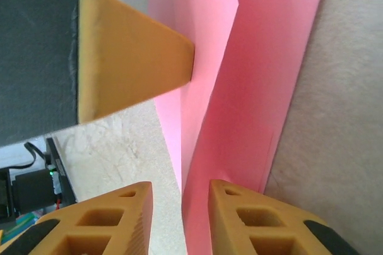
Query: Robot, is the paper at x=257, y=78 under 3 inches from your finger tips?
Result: yes
